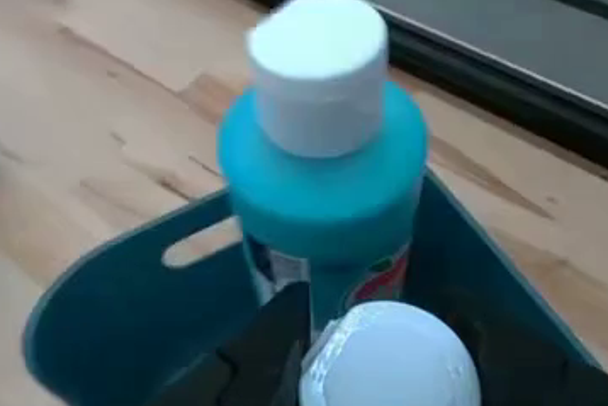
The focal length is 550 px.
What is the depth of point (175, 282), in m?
0.21
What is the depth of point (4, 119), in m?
0.33
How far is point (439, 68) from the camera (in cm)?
32.2
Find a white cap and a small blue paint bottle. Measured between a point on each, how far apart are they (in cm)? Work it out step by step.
White cap: pixel (318, 43), depth ~ 10.4 cm
Small blue paint bottle: pixel (321, 133), depth ~ 10.9 cm
Offset in the image plane ~ 1.6 cm
Depth offset = 10.9 - 10.4 = 0.5 cm
Straight-line distance = sqrt(offset in the image plane**2 + depth offset**2) = sqrt(1.6**2 + 0.5**2) = 1.7 cm
